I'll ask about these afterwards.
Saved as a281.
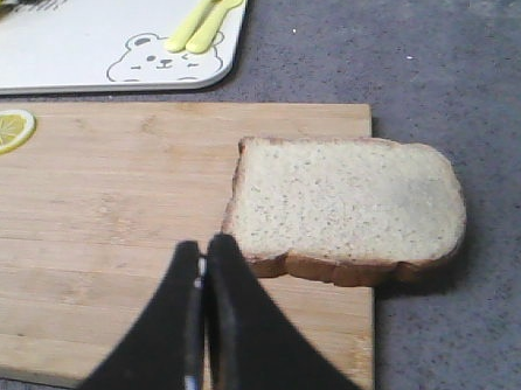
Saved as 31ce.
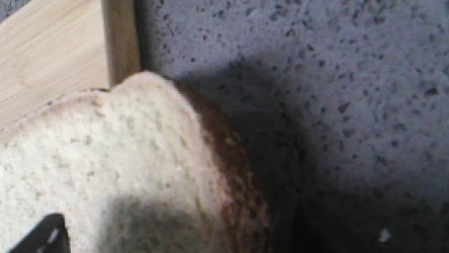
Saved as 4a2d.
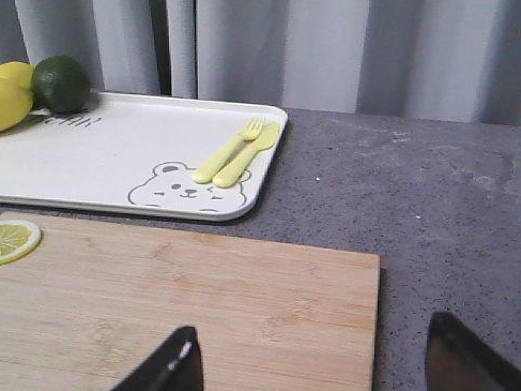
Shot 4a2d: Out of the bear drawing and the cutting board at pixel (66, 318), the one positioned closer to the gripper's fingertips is the cutting board.
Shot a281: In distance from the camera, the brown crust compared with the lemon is closer.
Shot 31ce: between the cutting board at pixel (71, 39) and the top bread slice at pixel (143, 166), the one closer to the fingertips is the top bread slice.
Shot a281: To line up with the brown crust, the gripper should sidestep right.
